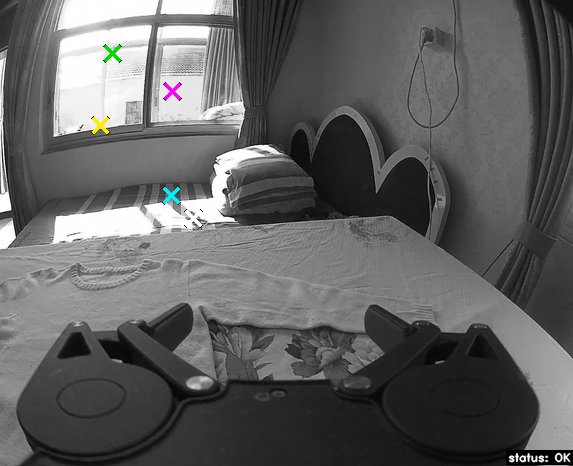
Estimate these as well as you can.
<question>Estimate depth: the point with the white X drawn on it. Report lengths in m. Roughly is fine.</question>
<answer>1.3 meters</answer>
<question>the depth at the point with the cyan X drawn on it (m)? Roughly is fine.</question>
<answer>1.6 meters</answer>
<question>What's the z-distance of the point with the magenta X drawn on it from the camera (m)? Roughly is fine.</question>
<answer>2.1 meters</answer>
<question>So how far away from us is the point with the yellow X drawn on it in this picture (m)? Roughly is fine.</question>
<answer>1.6 meters</answer>
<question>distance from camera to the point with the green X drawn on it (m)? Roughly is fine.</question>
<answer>1.3 meters</answer>
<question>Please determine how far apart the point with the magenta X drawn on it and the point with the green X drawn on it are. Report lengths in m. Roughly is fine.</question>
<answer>0.8 meters</answer>
